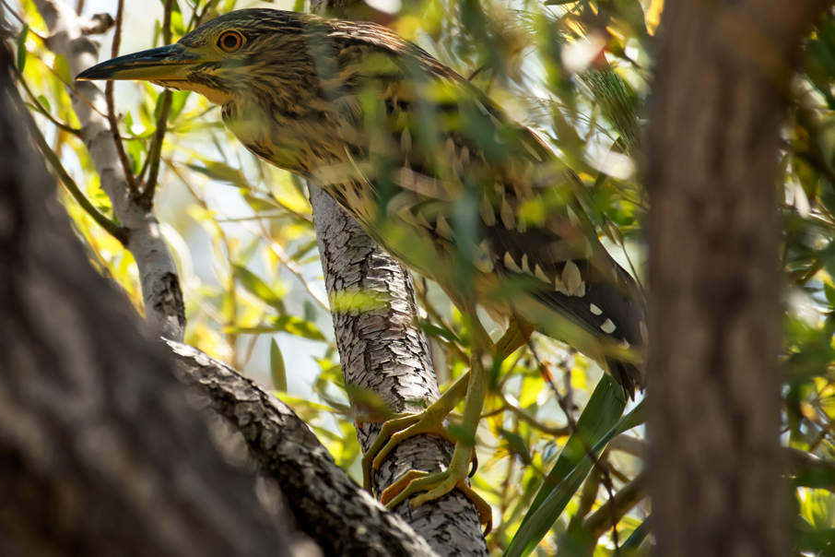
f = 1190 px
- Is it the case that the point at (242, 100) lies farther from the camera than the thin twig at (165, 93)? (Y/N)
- Y
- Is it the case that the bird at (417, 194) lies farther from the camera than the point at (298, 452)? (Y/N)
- Y
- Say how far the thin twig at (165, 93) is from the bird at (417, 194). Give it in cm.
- About 19.1 centimeters, straight-line.
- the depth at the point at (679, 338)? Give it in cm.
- About 43.4 centimeters from the camera.
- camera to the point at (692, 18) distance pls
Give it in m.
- About 0.427 meters.
